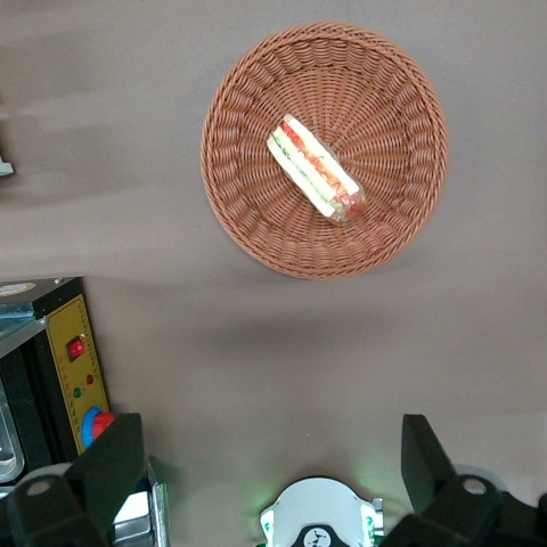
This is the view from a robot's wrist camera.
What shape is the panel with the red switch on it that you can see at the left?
The panel is a long, narrow rectangle.
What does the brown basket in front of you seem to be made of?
Woven wicker or rattan
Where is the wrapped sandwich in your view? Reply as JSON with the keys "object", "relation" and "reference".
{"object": "wrapped sandwich", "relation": "in", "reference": "round brown basket"}
How far is it, along the gripper's heading, from the fingertips to the sandwich at pixel [317, 170] (mm)? No need to be exact. Leave out the unit.
345
The sandwich at pixel [317, 170] is on the left or the right of the end effector?
right
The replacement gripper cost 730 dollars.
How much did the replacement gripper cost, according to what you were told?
730 dollars
